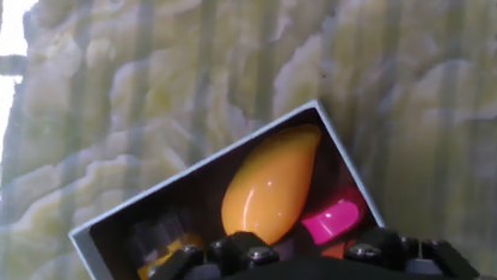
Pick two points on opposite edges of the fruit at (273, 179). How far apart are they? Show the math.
Physical size ≈ 4.3 cm
Edge pixels: (237, 170), (308, 189)
Apparent size = √((308 - 237)² + (189 - 170)²) = 73 px
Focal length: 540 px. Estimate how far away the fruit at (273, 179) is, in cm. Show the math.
Distance from the camera = focal length × physical size / apparent size = 540 × 4.3 / 73 = 31.8 cm
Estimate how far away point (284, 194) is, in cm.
31.5
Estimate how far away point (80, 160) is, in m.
0.349
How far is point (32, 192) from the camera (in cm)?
34.9
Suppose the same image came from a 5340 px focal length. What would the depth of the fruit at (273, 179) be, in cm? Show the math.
Distance from the camera = focal length × physical size / apparent size = 5340 × 4.3 / 73 = 314.5 cm
